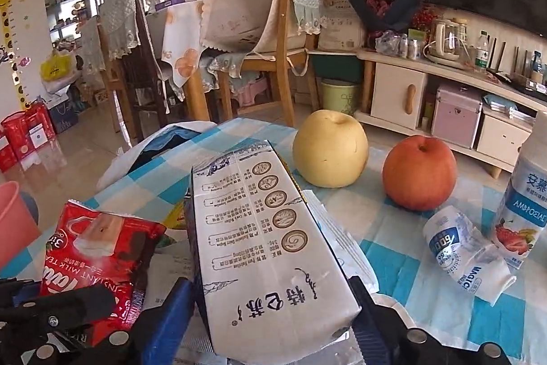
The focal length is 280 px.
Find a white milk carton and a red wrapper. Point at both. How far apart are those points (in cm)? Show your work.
White milk carton: pixel (275, 298), depth ≈ 9.5 cm
Red wrapper: pixel (91, 247), depth ≈ 13.5 cm
Offset in the image plane ≈ 10.7 cm
Depth offset = 13.5 - 9.5 = 4.0 cm
Total distance = √(offset in the image plane² + depth offset²) = √(10.7² + 4.0²) = 11.4 cm
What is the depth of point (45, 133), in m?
2.09
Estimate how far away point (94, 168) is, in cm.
146.2
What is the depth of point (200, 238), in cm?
12.1
